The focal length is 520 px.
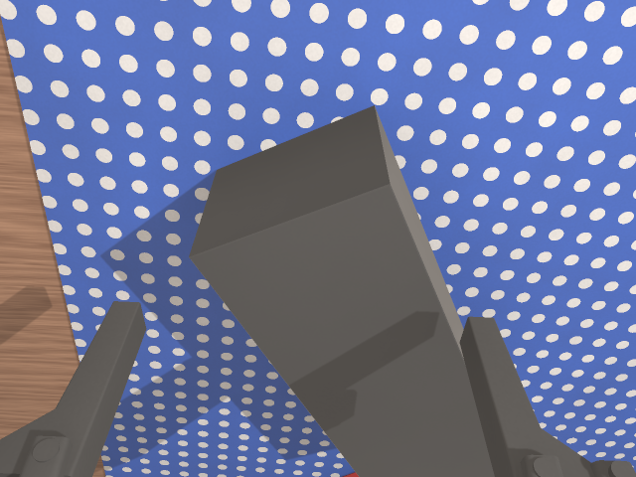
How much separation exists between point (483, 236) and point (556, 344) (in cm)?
7.4

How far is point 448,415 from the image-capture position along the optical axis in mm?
180

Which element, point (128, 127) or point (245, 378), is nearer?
point (128, 127)

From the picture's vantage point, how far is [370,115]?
0.155 metres

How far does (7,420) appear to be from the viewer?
10.61 inches

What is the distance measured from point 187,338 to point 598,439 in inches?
8.66

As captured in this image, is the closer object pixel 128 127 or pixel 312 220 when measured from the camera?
pixel 312 220

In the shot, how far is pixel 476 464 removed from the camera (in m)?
0.200

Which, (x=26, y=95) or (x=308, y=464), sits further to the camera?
(x=308, y=464)

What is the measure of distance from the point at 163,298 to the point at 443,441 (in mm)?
122

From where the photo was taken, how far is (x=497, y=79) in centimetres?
15.4

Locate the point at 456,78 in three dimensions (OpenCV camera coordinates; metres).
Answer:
(0.042, -0.048, 0.154)

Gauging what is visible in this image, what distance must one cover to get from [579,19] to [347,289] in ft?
0.327

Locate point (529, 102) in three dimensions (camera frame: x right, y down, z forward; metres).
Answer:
(0.065, -0.042, 0.159)

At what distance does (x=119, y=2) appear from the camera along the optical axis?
142 mm

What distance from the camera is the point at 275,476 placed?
0.298 meters

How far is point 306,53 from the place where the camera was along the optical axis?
0.150 metres
